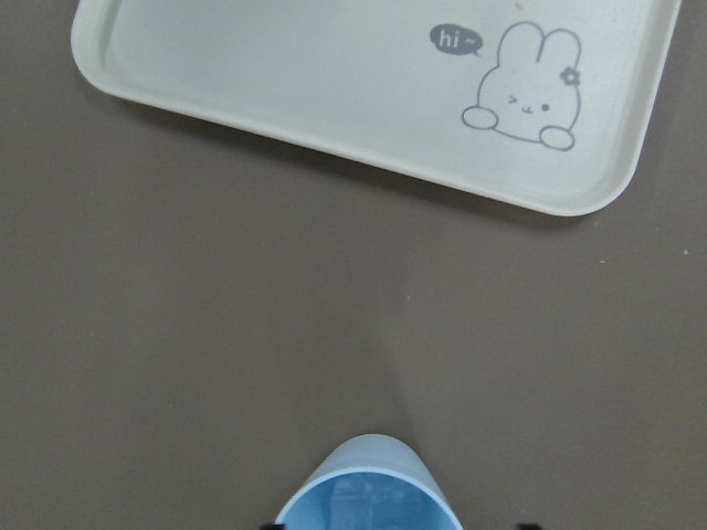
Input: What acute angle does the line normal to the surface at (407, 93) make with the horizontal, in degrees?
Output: 90°.
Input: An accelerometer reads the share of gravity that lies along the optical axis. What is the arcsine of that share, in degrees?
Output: 85°.
